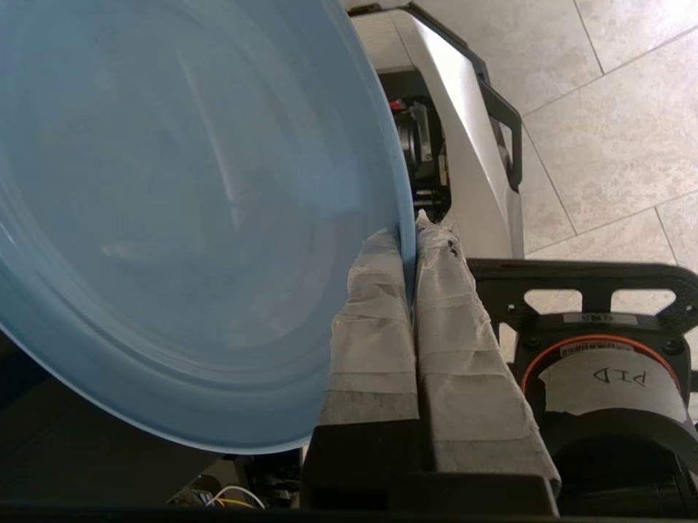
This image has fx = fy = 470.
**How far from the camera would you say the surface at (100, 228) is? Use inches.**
8.0 inches

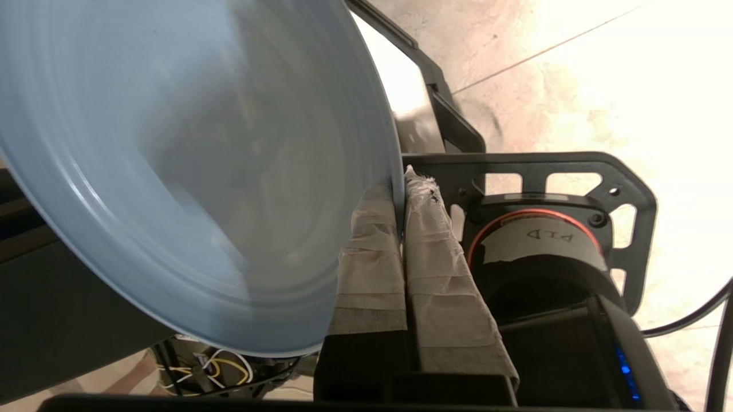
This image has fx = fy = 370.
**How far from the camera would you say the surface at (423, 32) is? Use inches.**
24.9 inches

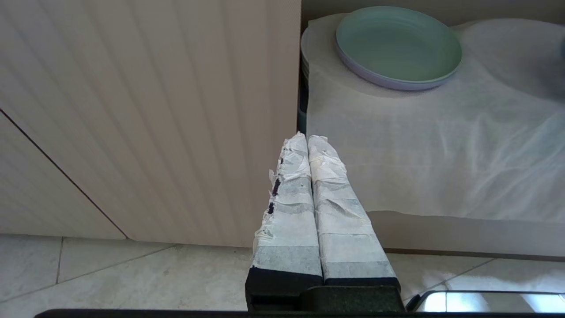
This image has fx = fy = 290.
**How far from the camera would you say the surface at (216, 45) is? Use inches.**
11.4 inches

